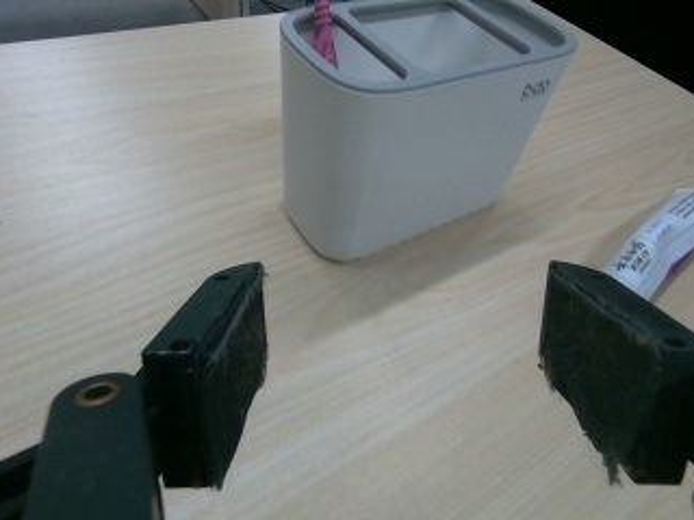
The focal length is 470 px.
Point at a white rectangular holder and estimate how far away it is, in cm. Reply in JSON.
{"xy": [408, 124], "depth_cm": 20.5}
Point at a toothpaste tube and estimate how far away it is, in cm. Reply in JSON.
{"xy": [666, 239], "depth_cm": 28.9}
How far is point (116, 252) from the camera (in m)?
0.25
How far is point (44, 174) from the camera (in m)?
0.28
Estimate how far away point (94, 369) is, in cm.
20.8
